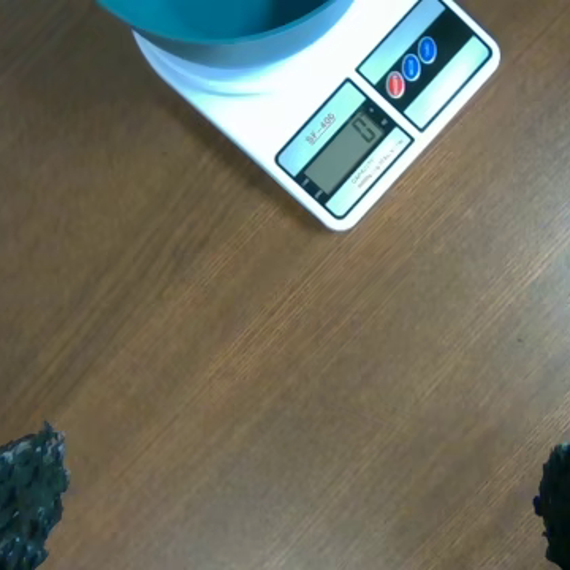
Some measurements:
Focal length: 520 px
What's the approach-axis offset to the white scale near (333,113) from the fingertips? 25.2 cm.
How far away is the display near (361,133) from the hand's fingertips? 25.0 cm.
In the camera's picture, would you move the gripper up or down to point at the white scale near (333,113)? Up.
